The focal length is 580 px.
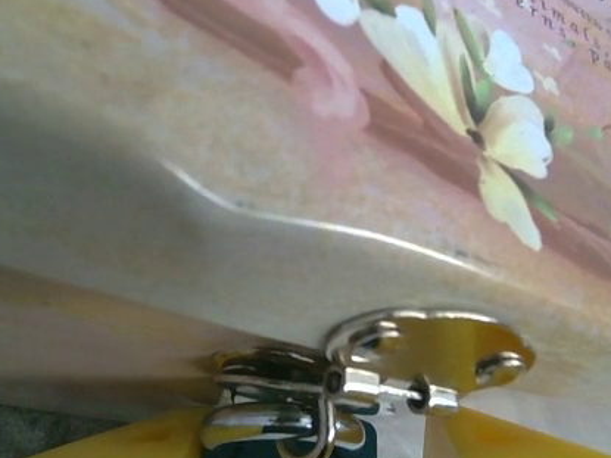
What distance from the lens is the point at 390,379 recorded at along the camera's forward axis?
0.072m

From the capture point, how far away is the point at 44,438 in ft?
0.326

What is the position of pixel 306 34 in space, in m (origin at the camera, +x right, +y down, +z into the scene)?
(0.000, -0.018, 0.054)

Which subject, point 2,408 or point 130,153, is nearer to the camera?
point 130,153

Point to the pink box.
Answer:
(277, 131)

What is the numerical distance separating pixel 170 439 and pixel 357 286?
40 mm

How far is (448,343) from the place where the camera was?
0.063 m

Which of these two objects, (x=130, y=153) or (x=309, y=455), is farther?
(x=309, y=455)

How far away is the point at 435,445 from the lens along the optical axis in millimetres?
86

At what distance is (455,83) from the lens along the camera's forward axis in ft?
0.216

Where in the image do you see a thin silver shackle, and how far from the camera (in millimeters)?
(277,414), 79 millimeters

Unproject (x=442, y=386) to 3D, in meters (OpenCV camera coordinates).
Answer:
(0.017, 0.020, 0.074)

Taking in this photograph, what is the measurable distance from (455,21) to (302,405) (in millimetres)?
54

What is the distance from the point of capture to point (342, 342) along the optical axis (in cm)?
6.4

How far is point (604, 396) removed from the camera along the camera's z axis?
0.082 meters

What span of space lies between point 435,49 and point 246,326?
3.8 centimetres

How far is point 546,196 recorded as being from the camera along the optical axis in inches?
2.62

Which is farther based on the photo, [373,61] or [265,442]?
[265,442]

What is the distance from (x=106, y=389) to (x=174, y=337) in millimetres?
25

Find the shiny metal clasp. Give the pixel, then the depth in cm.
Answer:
(442,352), 6.5 cm
